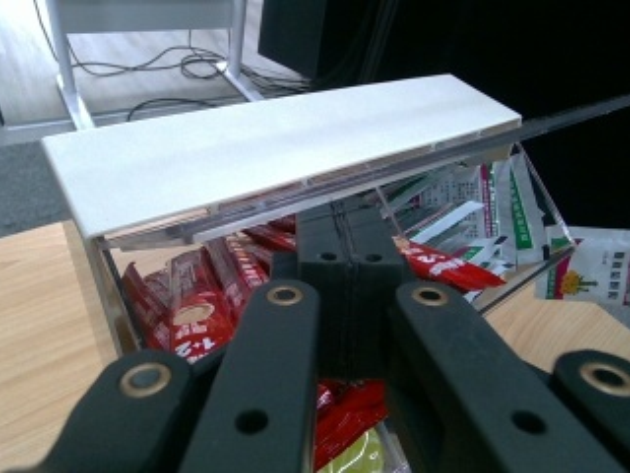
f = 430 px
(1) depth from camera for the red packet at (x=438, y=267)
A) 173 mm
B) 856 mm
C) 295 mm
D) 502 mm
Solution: A)
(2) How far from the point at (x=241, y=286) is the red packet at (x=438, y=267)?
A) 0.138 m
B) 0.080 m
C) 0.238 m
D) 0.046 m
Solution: B)
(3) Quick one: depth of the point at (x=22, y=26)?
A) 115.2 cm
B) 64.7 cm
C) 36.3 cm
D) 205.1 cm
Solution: D)
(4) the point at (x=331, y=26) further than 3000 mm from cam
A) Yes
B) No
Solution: B)
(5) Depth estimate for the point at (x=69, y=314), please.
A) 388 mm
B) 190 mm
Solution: A)
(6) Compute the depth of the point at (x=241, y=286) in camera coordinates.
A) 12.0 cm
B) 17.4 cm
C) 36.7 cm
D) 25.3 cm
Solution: B)
